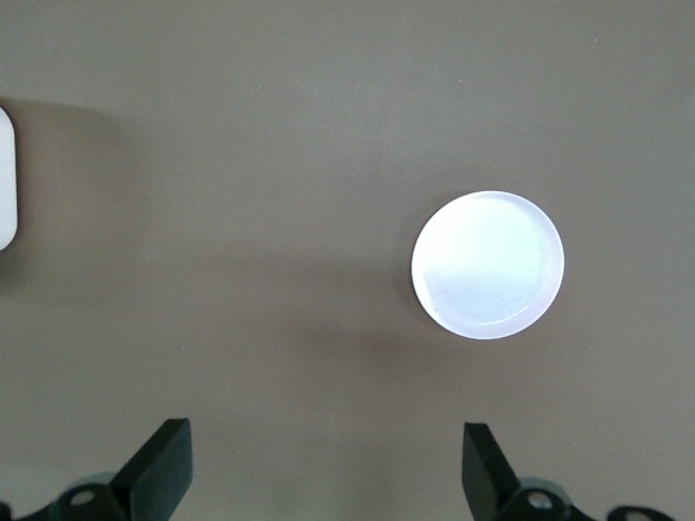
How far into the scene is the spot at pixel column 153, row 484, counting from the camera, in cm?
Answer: Approximately 12.3 cm
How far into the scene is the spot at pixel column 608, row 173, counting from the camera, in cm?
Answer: Approximately 55.0 cm
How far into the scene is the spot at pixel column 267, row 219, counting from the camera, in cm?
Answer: Approximately 58.5 cm
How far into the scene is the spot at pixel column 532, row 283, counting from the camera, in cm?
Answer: Approximately 57.4 cm
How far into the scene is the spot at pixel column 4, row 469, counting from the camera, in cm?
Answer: Approximately 66.9 cm
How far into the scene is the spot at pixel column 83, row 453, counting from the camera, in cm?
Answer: Approximately 65.7 cm
